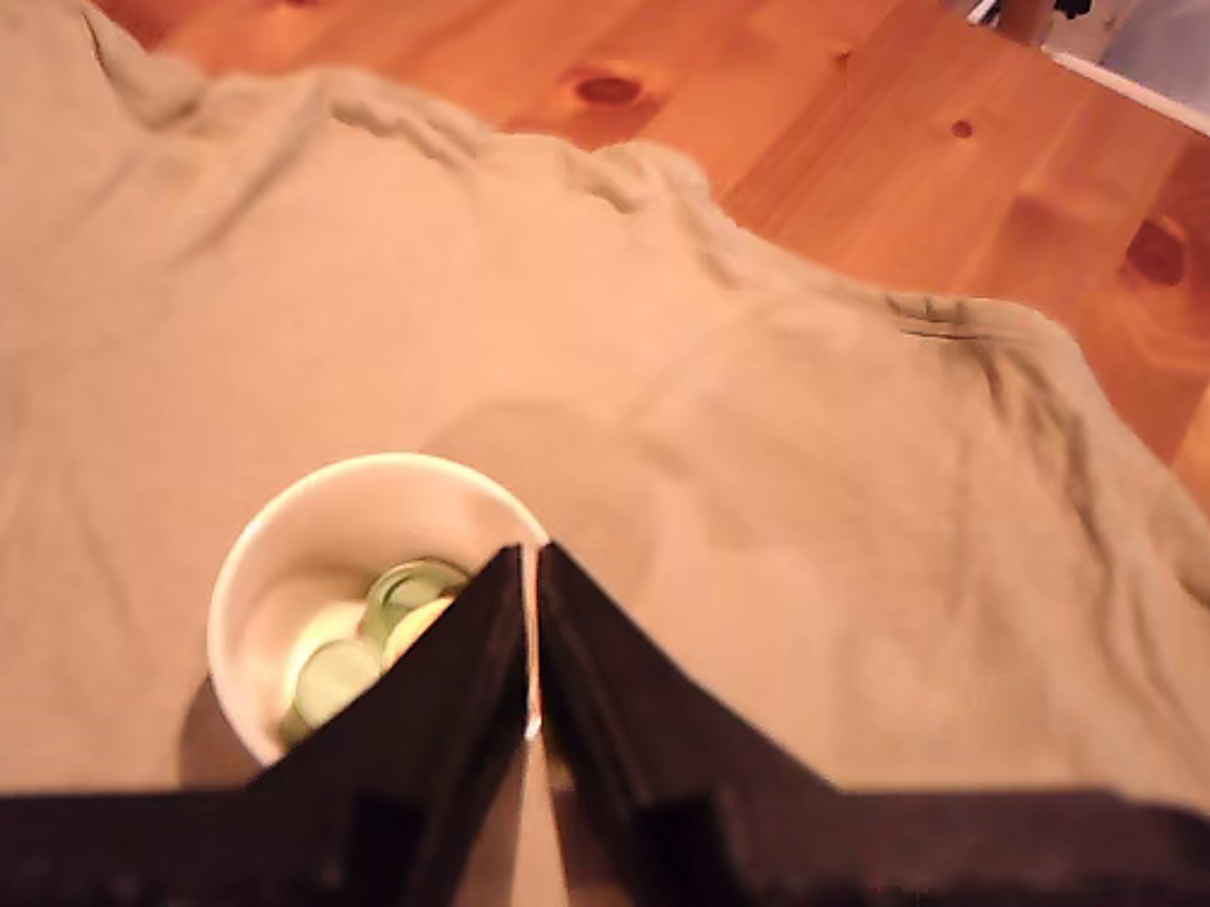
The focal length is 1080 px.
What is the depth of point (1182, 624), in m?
0.332
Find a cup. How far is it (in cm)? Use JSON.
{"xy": [362, 516], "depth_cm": 28.0}
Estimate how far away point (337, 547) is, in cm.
28.9
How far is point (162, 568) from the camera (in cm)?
32.7
